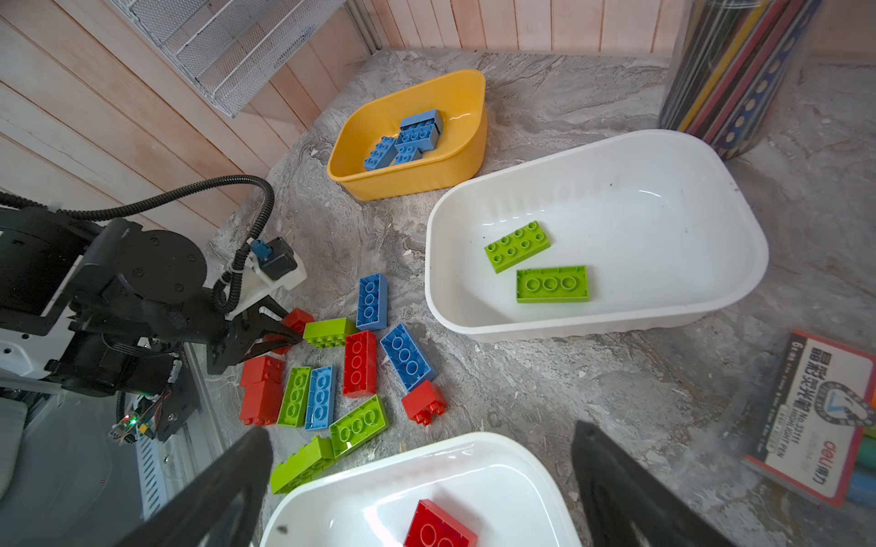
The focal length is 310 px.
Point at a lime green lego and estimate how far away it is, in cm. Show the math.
Location: (527, 240)
Edge pixels: (490, 260), (544, 232)
Size in the image = sqrt((544 - 490)^2 + (260 - 232)^2) = 61 px
True size ≈ 6.4 cm
Depth = focal length * true size / size in the image = 310 * 6.4 / 61 = 32.5 cm
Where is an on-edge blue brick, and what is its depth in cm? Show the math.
Location: (372, 286)
Edge pixels: (371, 330), (372, 275)
Size in the image = sqrt((372 - 371)^2 + (330 - 275)^2) = 55 px
True size ≈ 7.0 cm
Depth = focal length * true size / size in the image = 310 * 7.0 / 55 = 39.5 cm
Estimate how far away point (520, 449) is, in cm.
20.4
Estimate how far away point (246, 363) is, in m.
0.40
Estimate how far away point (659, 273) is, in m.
0.27
